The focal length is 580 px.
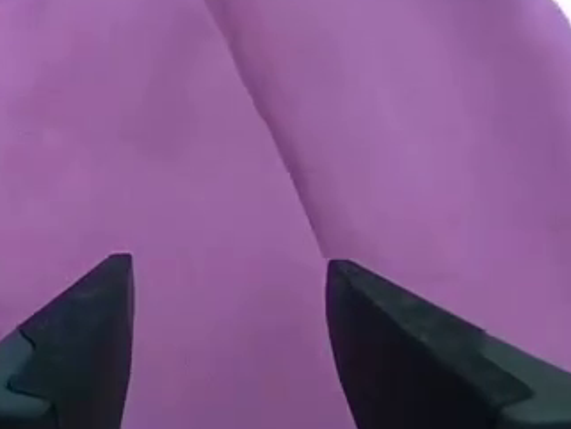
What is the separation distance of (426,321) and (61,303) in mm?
51

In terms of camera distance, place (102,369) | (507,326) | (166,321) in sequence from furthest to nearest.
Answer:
(507,326), (166,321), (102,369)

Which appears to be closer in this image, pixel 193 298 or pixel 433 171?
pixel 193 298

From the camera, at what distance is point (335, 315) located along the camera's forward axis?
0.104 metres

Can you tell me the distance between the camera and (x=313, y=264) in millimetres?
155

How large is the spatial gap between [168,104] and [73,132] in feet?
0.086

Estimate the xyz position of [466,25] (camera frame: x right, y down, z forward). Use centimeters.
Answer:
(5.5, -5.8, 18.7)

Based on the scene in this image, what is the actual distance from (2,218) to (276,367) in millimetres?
76

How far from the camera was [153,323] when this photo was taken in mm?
138

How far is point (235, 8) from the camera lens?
0.163m

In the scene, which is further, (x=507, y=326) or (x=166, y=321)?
(x=507, y=326)

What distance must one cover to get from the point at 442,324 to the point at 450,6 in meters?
0.132

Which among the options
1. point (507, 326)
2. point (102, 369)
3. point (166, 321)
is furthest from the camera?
point (507, 326)

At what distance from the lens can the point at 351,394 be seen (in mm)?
99

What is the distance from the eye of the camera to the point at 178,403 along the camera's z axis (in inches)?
5.38

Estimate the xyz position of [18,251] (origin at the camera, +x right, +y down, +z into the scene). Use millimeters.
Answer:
(-64, 9, 130)

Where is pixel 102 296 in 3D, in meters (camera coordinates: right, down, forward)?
(-0.027, 0.012, 0.082)

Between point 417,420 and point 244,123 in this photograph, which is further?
point 244,123

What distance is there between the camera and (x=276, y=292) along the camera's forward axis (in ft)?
0.490

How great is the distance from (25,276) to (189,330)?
0.041 metres

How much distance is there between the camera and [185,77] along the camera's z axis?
0.152 m

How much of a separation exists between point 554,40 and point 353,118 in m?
0.072

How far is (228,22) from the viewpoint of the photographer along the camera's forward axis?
16.1 cm
